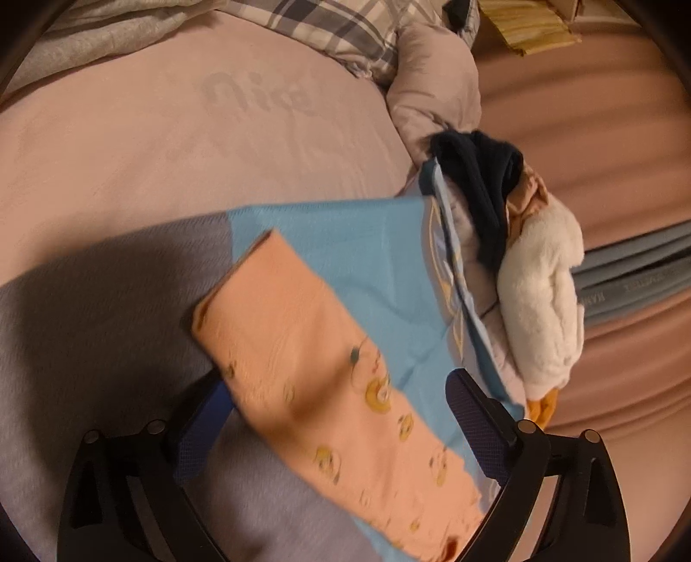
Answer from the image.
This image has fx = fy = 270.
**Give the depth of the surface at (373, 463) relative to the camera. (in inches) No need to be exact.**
It's 6 inches away.

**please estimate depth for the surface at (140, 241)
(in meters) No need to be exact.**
Roughly 0.08 meters from the viewpoint.

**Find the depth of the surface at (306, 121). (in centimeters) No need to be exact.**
I'd estimate 20 centimeters.

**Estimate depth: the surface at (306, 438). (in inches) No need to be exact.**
4 inches or so.

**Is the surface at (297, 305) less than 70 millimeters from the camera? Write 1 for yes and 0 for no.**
0

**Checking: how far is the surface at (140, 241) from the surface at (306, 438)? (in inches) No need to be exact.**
Roughly 4 inches in a straight line.

